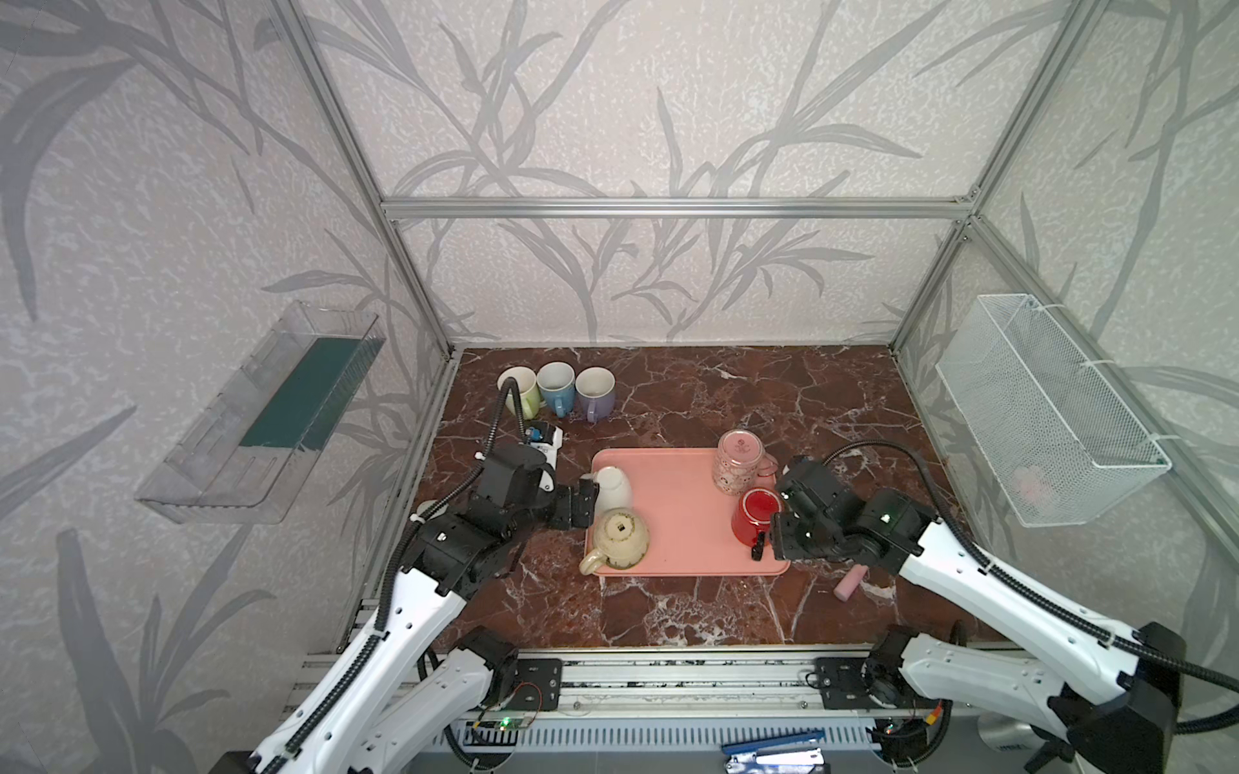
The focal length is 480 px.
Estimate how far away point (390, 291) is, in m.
1.04
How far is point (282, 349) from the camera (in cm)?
73.1
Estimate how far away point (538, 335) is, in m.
1.26
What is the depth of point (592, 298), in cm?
117.3
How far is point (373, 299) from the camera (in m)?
0.98
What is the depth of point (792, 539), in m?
0.68
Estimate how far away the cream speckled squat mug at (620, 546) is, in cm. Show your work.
Opposite edges: (594, 537), (645, 555)
True span ≈ 9.4 cm
Apparent span = √((645 − 594)² + (555 − 537)²) = 54 px
Depth = focal length × true span / apparent span = 480 × 9.4 / 54 = 83.6 cm
